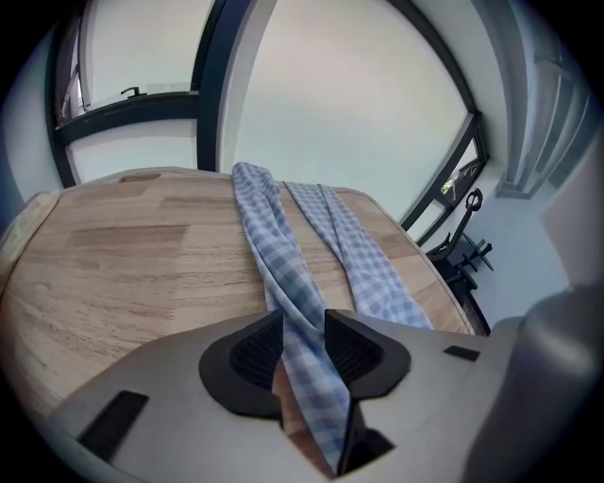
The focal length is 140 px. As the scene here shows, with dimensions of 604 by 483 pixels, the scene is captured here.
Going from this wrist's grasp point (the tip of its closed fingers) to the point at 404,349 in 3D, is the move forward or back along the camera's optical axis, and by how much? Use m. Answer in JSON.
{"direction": "back", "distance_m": 0.064}

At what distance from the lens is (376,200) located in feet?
3.409

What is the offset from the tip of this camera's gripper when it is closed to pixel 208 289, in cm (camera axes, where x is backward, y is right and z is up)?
(-1.1, -10.2, 0.6)

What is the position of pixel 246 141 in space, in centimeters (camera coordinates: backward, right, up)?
(-53.6, -25.4, 44.8)

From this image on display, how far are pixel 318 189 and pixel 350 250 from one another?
21.9cm

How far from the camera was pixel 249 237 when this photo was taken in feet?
0.575

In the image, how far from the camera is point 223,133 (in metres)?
0.476

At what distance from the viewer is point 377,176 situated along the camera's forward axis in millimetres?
876

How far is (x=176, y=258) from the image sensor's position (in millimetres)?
128

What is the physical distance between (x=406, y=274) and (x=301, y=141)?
68.9cm

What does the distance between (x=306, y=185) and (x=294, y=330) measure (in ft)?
1.109

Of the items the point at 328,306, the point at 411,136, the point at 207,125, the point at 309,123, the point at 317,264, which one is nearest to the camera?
the point at 328,306

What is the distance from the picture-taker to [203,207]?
0.196m

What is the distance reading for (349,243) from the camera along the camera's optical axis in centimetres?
23.3

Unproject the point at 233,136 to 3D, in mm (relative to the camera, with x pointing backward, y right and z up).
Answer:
(-502, -305, 458)

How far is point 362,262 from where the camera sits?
8.33 inches

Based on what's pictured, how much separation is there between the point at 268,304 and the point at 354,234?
194 millimetres

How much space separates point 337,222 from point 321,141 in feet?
1.930

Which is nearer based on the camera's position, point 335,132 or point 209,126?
point 209,126

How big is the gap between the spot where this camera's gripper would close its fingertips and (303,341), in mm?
38

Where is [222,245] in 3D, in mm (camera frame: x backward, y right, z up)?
(-161, -100, -6)

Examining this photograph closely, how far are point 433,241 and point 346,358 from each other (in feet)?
7.991

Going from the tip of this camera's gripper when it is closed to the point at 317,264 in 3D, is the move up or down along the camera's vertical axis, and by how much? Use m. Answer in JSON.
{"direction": "up", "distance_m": 0.022}

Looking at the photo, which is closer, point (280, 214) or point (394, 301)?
point (394, 301)

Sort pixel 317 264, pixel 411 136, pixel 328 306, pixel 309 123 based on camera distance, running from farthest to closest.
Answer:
1. pixel 411 136
2. pixel 309 123
3. pixel 317 264
4. pixel 328 306

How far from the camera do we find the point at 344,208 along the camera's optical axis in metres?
0.323

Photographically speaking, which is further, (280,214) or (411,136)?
(411,136)
